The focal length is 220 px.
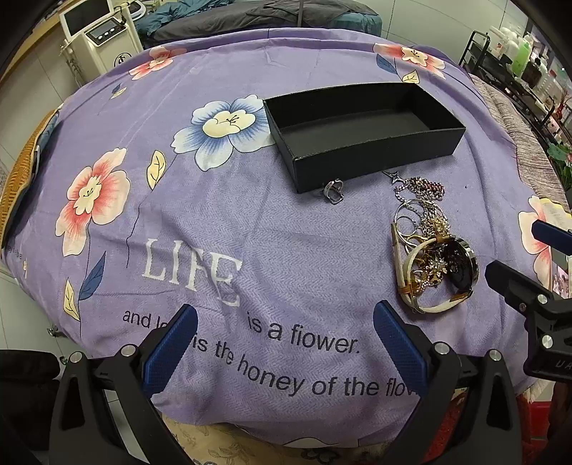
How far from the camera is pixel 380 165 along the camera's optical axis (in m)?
0.174

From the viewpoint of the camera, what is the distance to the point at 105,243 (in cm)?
16.9

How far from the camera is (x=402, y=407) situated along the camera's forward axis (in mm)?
102

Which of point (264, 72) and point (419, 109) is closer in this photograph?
point (419, 109)

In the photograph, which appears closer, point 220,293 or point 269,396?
point 269,396

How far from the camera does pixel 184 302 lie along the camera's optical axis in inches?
5.97

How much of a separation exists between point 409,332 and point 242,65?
1.413 feet

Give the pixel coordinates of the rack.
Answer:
(532, 97)

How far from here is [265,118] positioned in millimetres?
226

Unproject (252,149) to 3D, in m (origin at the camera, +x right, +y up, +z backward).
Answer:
(-0.034, 0.093, -0.206)

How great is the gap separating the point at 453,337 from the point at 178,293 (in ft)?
0.713

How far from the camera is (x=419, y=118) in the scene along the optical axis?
20.8 cm

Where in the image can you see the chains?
[420,190]

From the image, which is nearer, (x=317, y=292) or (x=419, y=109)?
(x=317, y=292)

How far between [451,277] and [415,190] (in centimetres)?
8.4

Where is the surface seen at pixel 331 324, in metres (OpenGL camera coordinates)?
(0.031, -0.056, -0.138)

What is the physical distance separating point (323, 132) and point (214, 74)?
258 mm

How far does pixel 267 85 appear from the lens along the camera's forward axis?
0.257 m

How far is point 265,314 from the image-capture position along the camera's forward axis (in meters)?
0.139
